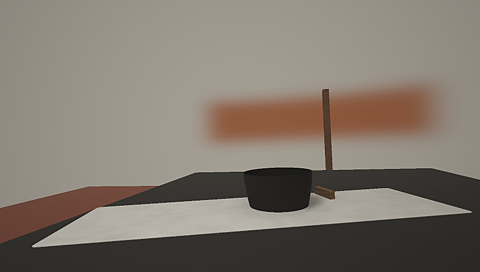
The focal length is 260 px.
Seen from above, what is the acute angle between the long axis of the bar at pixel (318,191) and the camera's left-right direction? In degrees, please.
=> 77°
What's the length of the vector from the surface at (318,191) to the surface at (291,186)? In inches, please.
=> 6.2 inches
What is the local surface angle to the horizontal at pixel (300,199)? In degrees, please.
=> 79°
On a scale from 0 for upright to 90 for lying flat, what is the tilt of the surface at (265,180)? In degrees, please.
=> 4°
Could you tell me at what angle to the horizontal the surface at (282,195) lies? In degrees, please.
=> 81°
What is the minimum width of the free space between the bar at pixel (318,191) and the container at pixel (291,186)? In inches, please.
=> 1.9 inches
